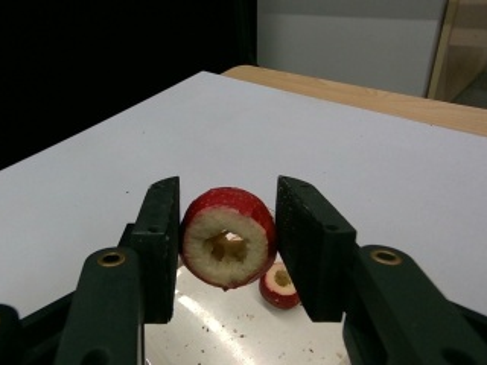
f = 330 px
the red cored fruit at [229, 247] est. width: 2.3 centimetres.
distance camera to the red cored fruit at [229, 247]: 8.6 centimetres.
